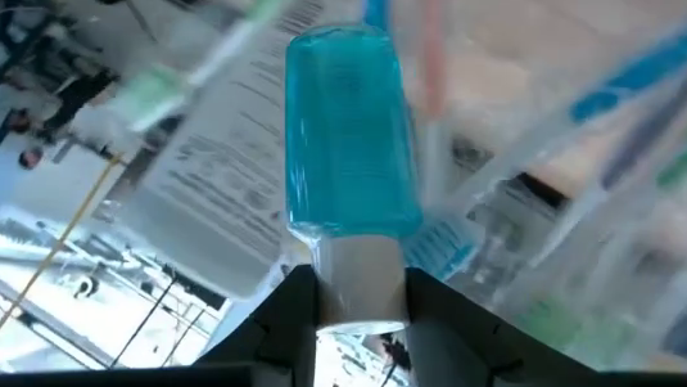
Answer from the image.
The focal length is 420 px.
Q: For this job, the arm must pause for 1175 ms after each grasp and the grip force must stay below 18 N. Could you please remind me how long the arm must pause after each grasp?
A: The arm must pause for 1175 ms after each grasp.
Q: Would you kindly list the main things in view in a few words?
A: Blue-green bottle, toothbrushes, printed label, black gripper fingers, people.
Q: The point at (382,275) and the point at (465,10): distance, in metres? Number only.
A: 0.210
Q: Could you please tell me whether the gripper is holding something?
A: Yes, the gripper is holding something.
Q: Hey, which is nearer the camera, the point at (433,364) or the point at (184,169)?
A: point at (433,364)
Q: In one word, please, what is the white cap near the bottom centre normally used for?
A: Sealing
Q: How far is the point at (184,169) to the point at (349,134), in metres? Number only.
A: 0.161
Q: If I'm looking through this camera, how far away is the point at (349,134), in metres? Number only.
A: 0.112
